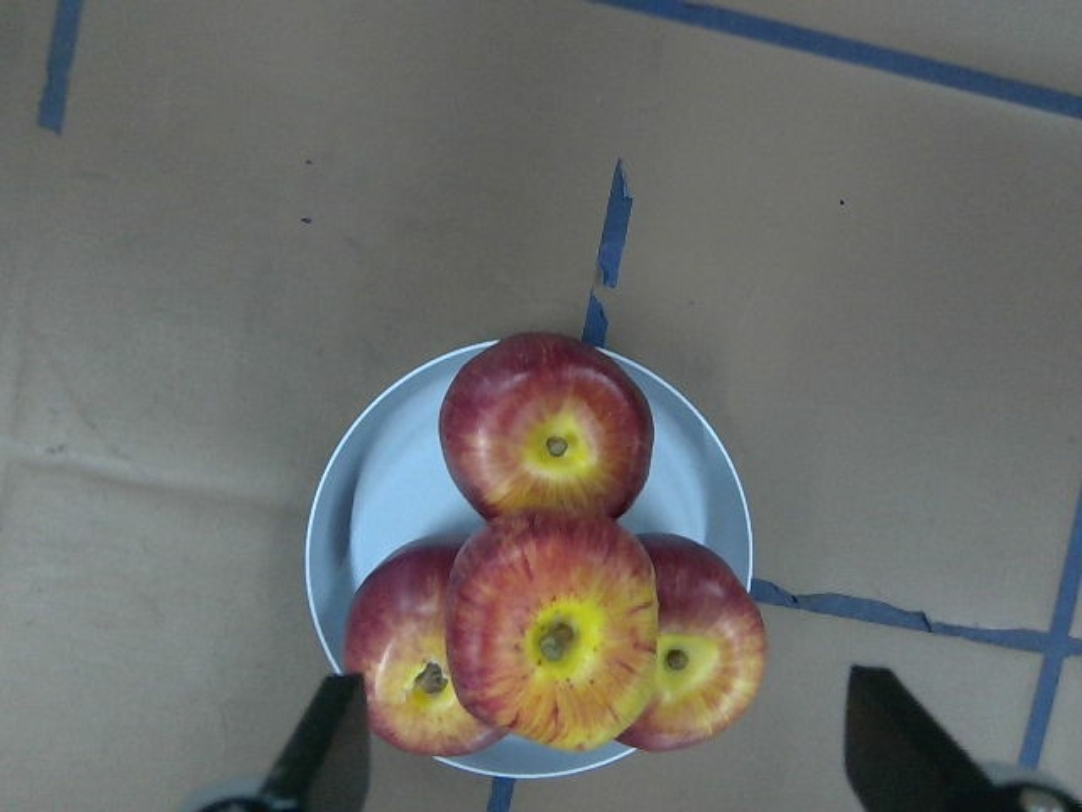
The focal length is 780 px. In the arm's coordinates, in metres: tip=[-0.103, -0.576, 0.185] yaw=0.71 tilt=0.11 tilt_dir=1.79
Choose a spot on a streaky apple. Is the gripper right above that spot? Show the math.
Streaky apple: pixel (546, 427)
Where the gripper would land: (580, 622)
Offset right in the picture ~ -0.006 m
Offset up in the picture ~ 0.051 m
Picture right, in the arm's axes = (cos(yaw), sin(yaw)) = (cos(0.71), sin(0.71)) = (0.758, 0.652)
Picture up, in the arm's axes = (-sin(yaw), cos(yaw)) = (-0.652, 0.758)
Move = offset right * picture right + offset up * picture up = -0.006 * (0.758, 0.652) + 0.051 * (-0.652, 0.758) = (-0.038, 0.035) m
Target = tip + move = (-0.103, -0.576) + (-0.038, 0.035) = (-0.141, -0.541) m
Distance to move = sqrt((-0.038)**2 + 0.035**2) = 0.052 m
Lined up (within 0.02 m)? 0.052 >= 0.02, so no
